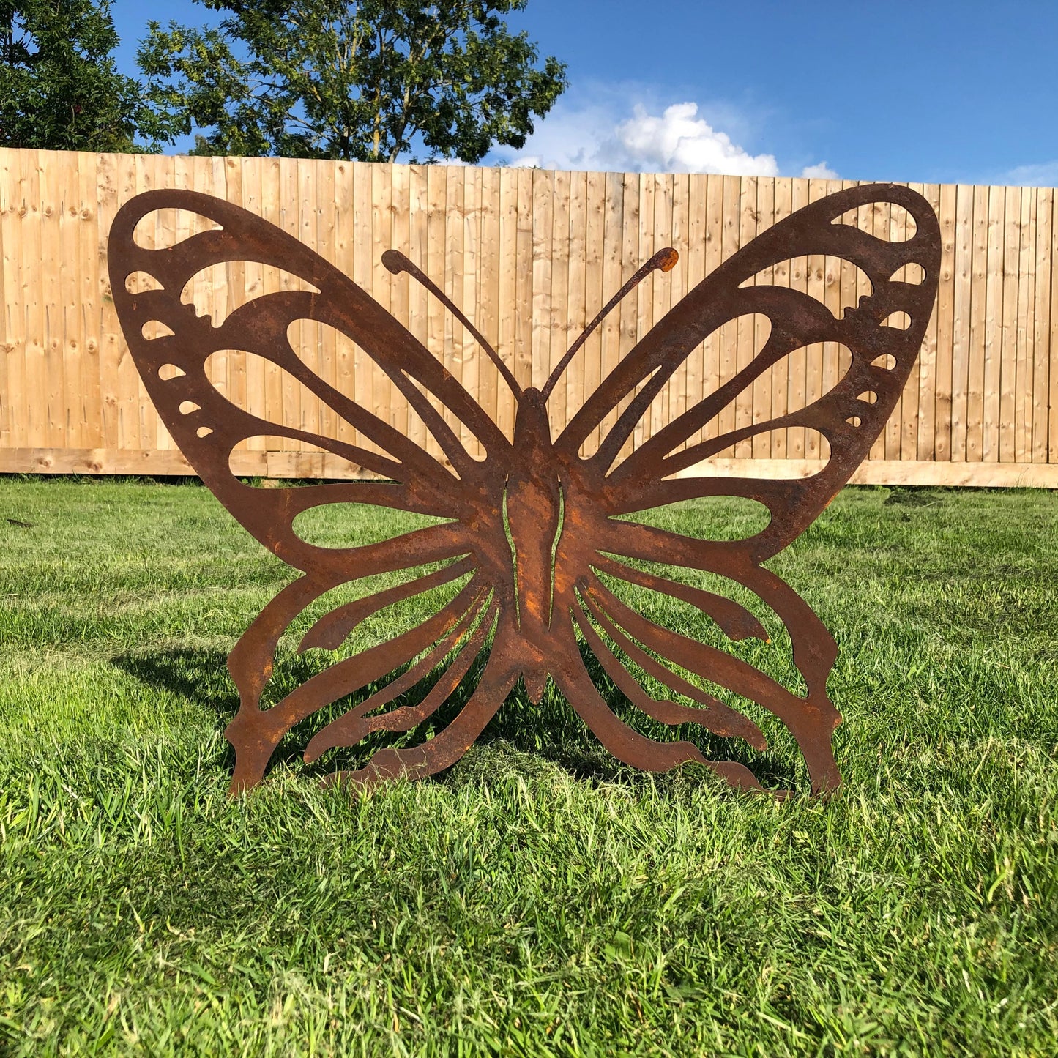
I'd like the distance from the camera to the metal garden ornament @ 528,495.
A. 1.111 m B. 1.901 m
A
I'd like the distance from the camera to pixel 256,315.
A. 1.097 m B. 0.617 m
A
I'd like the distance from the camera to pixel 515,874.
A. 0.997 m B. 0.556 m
A
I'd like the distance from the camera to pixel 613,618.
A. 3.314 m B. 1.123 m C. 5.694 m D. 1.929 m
B
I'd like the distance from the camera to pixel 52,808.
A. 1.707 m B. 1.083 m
B
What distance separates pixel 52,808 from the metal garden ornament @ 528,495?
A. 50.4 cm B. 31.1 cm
A
